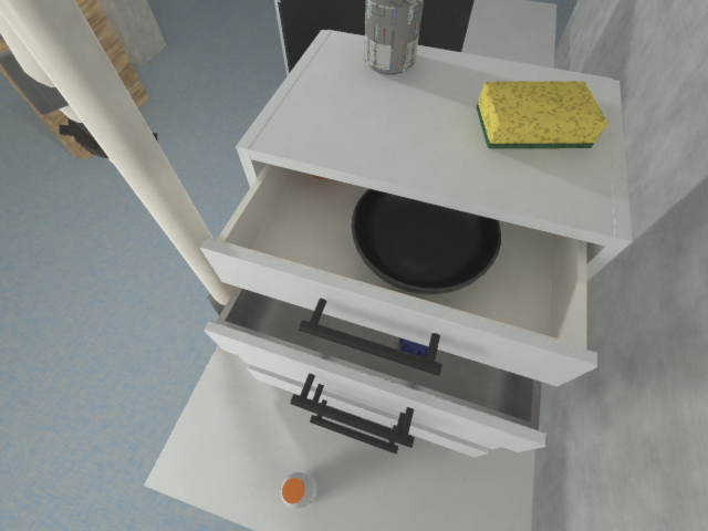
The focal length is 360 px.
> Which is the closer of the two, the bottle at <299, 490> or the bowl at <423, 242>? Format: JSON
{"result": "bowl"}
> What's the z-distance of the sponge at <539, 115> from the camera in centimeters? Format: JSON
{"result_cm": 36.2}
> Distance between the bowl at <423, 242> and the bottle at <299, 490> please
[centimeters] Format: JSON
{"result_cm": 37.5}
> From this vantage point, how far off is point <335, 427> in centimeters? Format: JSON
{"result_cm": 51.5}
